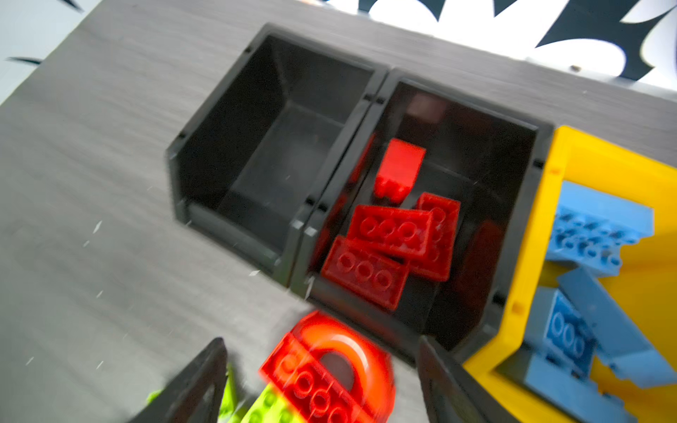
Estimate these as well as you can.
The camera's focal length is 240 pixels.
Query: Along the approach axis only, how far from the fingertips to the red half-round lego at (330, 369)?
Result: 6 cm.
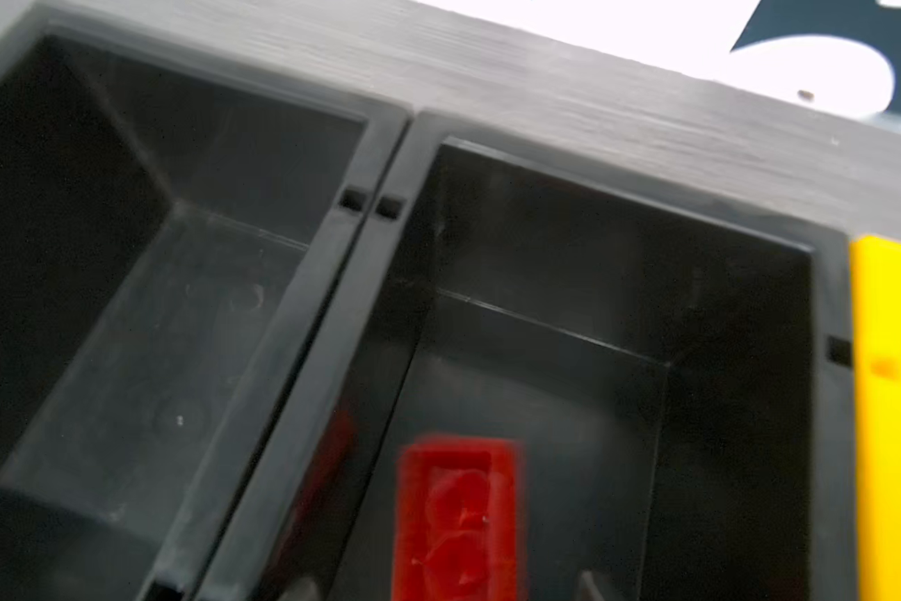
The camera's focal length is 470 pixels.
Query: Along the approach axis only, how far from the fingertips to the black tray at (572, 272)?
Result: 9 cm.
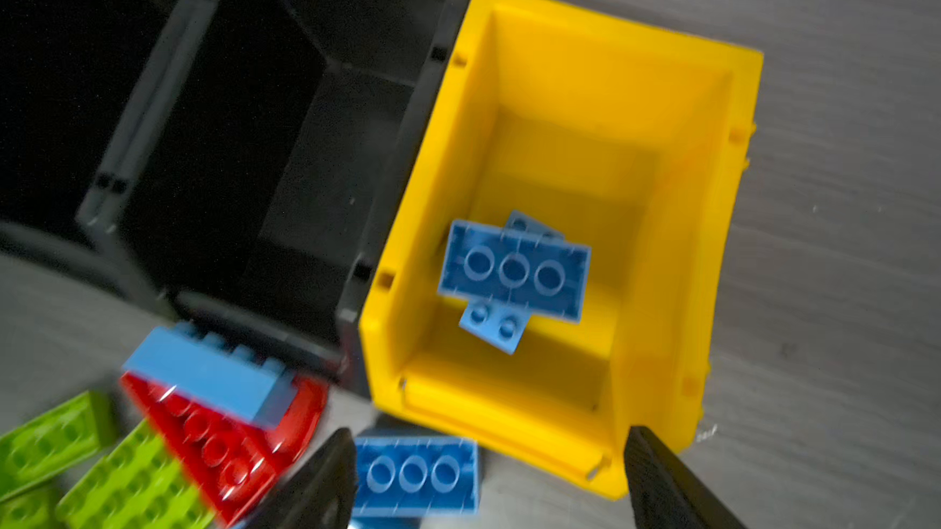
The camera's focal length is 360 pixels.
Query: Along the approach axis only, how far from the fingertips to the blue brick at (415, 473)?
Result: 5 cm.
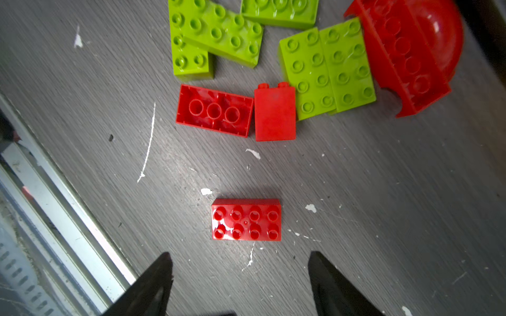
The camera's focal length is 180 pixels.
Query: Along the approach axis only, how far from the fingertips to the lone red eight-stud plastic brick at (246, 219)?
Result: 6 cm.
